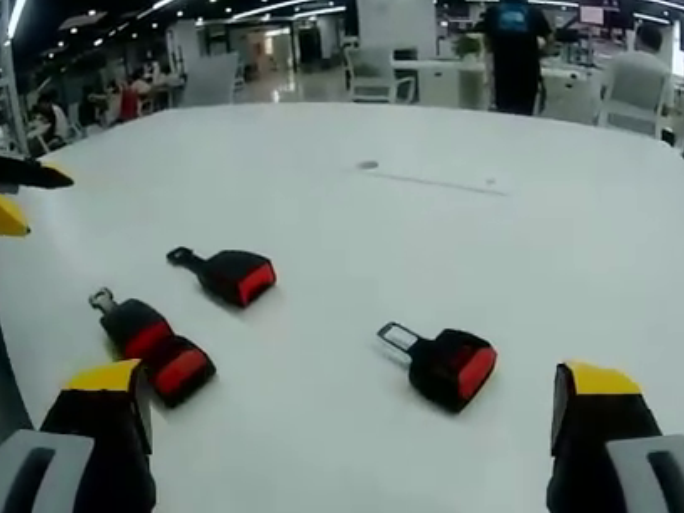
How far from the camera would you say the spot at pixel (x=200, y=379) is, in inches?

9.7 inches

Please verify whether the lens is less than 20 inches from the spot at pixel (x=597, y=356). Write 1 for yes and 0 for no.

1

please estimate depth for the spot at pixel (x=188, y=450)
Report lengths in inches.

7.9 inches

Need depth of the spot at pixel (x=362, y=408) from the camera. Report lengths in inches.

9.1 inches

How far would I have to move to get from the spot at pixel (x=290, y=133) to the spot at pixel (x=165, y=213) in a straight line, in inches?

20.0 inches

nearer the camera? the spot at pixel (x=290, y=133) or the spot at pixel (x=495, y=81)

The spot at pixel (x=290, y=133)

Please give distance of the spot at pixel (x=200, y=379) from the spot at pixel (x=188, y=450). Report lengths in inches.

2.3 inches

